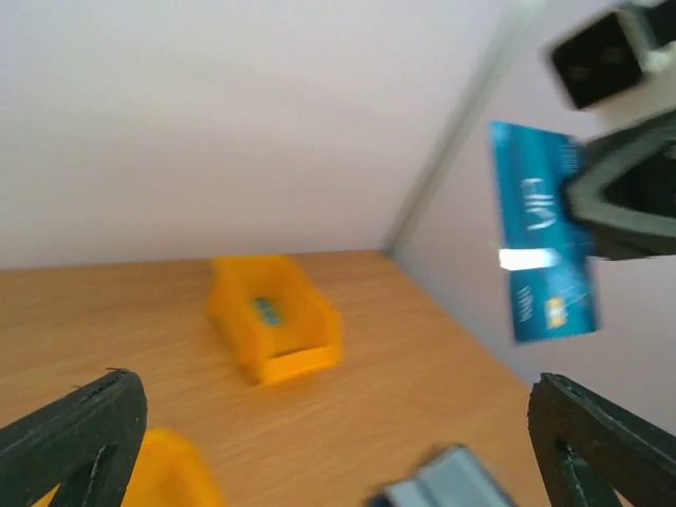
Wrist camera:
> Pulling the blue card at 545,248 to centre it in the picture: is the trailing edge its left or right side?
right
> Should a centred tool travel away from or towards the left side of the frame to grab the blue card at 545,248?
away from
